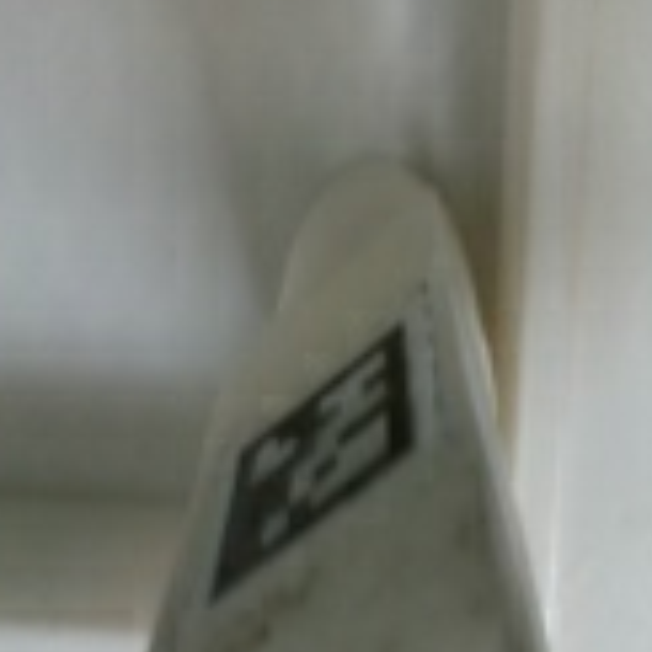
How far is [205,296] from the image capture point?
142 mm

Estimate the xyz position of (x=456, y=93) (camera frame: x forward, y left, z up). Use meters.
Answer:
(0.134, -0.021, 0.021)

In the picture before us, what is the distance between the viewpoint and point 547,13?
0.347 feet

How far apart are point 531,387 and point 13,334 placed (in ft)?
0.283

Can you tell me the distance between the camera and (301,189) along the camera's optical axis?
0.453ft

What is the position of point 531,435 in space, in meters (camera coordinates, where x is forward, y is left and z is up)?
(0.116, -0.029, -0.009)

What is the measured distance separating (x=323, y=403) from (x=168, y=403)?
5.8 cm

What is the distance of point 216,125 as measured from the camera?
0.137 meters

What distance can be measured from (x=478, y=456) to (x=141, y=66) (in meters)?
0.085

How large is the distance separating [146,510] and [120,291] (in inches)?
0.87

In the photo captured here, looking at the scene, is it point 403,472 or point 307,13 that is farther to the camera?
point 307,13

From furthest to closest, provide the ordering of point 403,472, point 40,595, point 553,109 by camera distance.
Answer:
point 40,595, point 553,109, point 403,472

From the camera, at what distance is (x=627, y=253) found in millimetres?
110

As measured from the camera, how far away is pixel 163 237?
0.141 meters

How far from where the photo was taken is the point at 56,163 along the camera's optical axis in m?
0.140

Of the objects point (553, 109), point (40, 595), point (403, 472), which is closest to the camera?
point (403, 472)

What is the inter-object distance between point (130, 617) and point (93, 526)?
0.021 m

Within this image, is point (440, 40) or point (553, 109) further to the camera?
point (440, 40)

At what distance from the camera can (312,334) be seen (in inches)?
4.39

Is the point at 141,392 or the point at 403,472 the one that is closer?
the point at 403,472

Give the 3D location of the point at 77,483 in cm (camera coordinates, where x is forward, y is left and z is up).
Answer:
(14.8, 4.3, -1.6)

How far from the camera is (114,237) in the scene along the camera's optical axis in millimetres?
141
